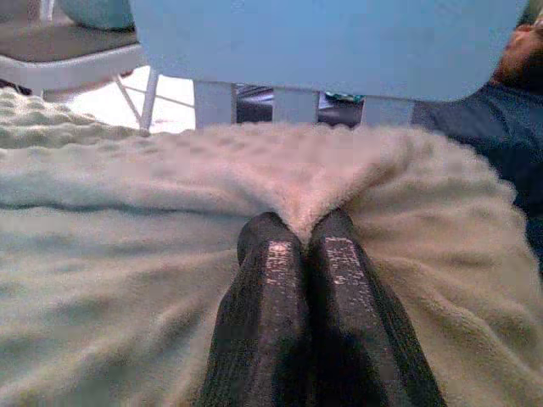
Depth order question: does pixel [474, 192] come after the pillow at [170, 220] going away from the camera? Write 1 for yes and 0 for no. 1
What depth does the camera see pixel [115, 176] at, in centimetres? about 13.3cm
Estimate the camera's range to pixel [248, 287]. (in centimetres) about 6.5cm
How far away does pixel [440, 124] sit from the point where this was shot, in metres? about 0.739m
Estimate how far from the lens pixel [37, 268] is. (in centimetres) about 10.7cm
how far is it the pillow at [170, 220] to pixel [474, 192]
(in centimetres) about 12.6cm
